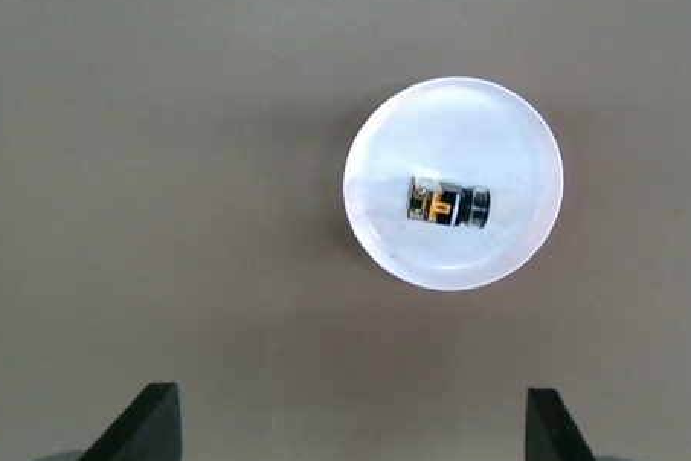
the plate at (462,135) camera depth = 19.7 inches
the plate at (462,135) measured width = 7.3 inches
